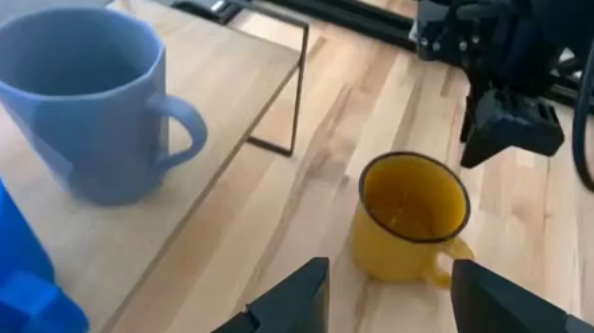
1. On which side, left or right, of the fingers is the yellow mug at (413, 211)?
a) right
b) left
a) right
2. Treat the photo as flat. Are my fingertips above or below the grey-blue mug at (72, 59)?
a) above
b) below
b) below
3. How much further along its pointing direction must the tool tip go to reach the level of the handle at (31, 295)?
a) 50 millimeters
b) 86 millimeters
a) 50 millimeters
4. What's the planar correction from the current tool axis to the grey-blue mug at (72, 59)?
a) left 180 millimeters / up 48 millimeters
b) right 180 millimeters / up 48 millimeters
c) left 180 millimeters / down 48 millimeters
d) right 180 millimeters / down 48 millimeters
a) left 180 millimeters / up 48 millimeters
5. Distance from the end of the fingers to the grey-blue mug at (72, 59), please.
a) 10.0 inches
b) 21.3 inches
a) 10.0 inches
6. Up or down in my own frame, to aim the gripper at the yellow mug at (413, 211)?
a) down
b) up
a) down
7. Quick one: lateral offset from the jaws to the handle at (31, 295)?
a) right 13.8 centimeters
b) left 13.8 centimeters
b) left 13.8 centimeters
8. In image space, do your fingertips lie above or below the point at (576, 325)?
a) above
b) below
a) above
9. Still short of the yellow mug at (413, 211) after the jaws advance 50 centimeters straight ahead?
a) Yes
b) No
b) No
